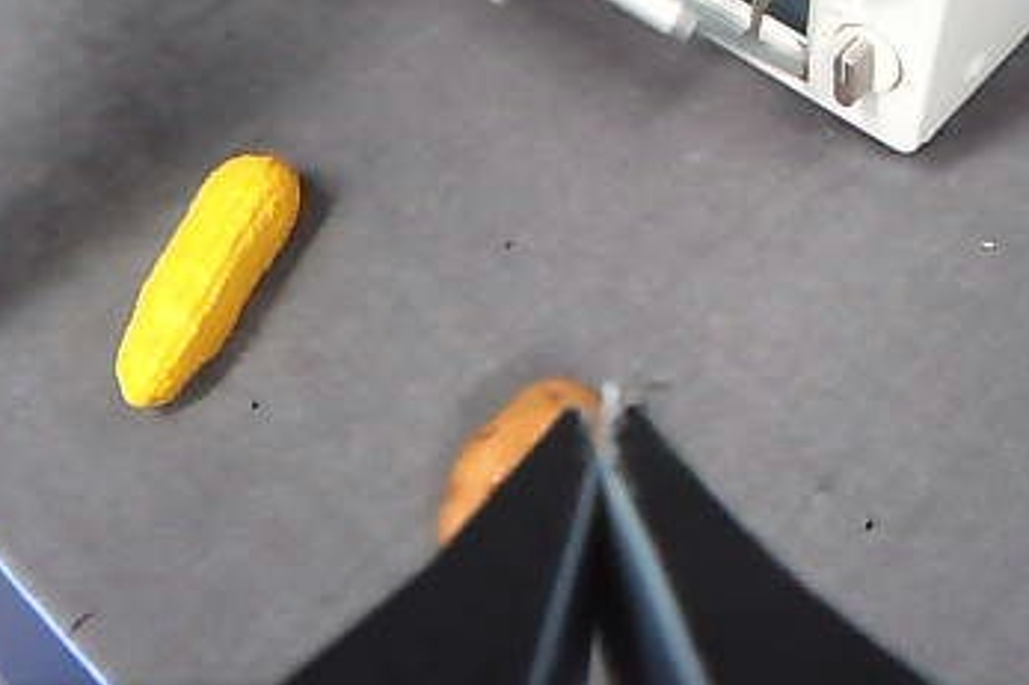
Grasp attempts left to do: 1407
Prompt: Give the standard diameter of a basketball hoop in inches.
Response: 18 inches

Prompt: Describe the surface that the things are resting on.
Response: A plain grey surface with a few specks

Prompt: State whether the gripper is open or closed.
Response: The gripper's black fingers are closed, or very nearly so, with their tips close together.

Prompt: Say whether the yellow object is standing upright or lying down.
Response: The yellow object is lying down on its side.

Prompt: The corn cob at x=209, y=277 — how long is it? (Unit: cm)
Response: Approx. 13.1 cm

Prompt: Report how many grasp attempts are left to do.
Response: 1407 grasp attempts

